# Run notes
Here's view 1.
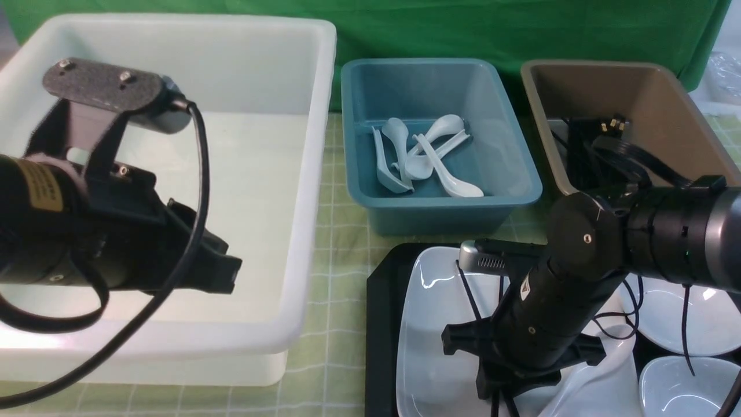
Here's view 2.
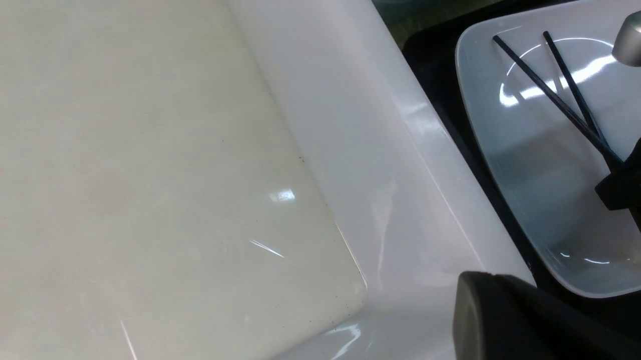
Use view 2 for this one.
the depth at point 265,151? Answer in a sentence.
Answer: It's about 34.1 cm away.
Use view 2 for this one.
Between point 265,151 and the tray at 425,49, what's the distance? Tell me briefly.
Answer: About 16.3 cm apart.
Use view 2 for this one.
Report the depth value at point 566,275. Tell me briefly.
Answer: Approximately 32.6 cm.
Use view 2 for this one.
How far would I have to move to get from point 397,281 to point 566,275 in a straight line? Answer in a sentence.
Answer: That's roughly 14.1 cm.
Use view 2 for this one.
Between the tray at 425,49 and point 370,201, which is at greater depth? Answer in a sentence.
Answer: The tray at 425,49 is further away.
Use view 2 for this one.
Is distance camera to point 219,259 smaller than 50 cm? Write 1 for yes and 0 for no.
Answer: 1
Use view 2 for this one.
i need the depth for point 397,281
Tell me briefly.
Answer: About 27.1 cm from the camera.
